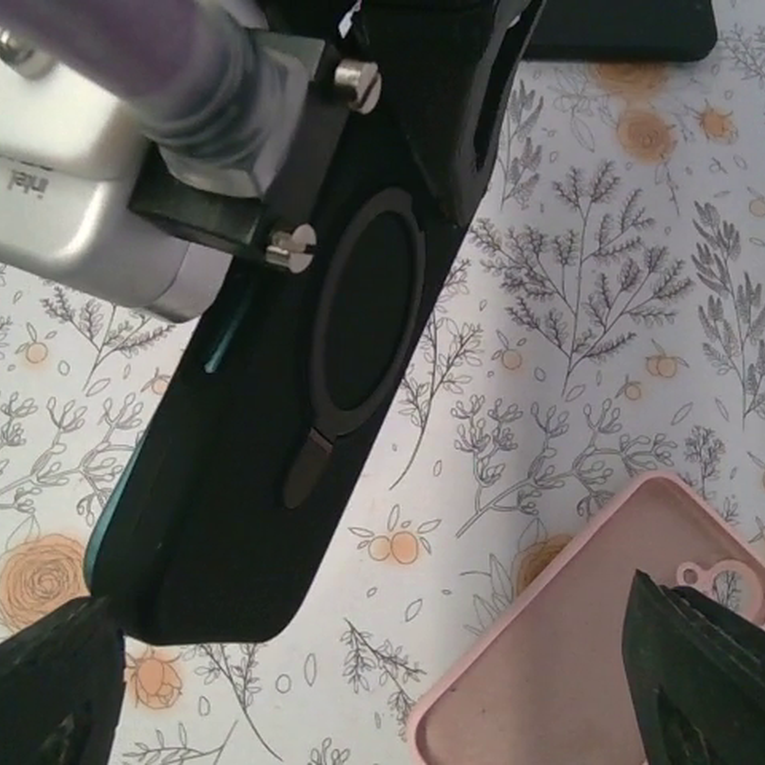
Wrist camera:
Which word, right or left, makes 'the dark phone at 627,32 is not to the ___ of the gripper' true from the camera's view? left
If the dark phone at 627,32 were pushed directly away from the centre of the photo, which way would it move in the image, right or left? right
